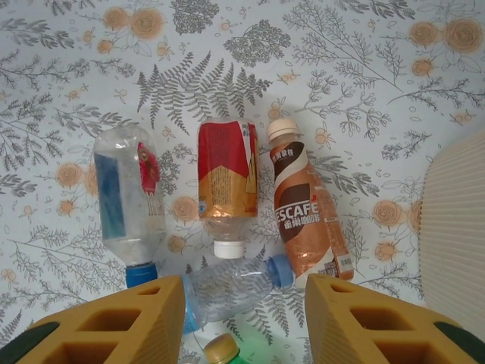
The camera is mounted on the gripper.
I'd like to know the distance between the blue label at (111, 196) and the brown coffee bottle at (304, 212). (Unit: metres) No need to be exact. 0.19
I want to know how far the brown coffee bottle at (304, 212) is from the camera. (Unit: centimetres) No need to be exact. 26
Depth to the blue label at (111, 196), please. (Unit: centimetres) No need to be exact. 29
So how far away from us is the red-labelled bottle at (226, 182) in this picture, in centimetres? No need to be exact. 27
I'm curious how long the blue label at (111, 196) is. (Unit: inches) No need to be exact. 3
